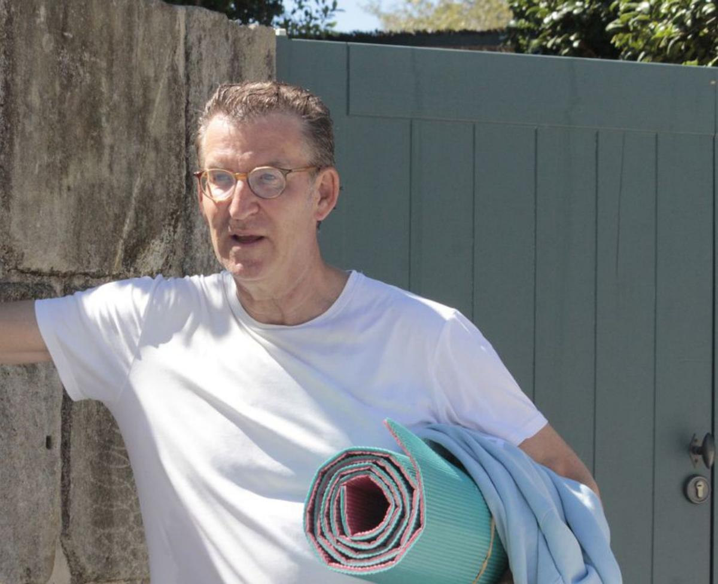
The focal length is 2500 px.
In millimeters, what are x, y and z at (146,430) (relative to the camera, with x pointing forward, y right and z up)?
(4430, -378, -245)

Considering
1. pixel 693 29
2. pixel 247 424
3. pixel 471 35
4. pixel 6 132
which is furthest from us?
pixel 471 35

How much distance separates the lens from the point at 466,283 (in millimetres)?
6789

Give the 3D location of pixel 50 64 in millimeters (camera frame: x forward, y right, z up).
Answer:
(5414, -669, 493)

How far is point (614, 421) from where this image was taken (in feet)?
23.2

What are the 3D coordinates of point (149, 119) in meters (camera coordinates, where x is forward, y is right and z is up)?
(5.78, -0.49, 0.40)

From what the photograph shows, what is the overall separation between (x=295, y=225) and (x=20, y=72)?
1.12 meters

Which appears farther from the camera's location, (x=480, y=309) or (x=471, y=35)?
(x=471, y=35)

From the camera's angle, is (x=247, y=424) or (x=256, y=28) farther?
(x=256, y=28)

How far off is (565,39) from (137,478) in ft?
25.4

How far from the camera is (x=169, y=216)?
5.88 metres

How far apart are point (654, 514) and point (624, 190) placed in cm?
93

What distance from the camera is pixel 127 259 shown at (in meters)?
5.73

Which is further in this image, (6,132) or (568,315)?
(568,315)

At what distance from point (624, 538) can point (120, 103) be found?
2223 millimetres

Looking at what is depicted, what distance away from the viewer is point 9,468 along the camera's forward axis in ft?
17.8

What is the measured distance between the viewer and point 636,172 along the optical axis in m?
7.12

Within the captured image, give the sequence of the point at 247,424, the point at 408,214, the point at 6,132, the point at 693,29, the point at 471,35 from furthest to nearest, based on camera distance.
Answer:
the point at 471,35 > the point at 693,29 > the point at 408,214 > the point at 6,132 > the point at 247,424

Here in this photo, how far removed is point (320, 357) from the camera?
169 inches

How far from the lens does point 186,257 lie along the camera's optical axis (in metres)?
5.95

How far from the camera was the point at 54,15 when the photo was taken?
5.43 metres

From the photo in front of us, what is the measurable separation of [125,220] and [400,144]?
1189mm

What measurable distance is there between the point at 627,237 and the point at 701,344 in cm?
41
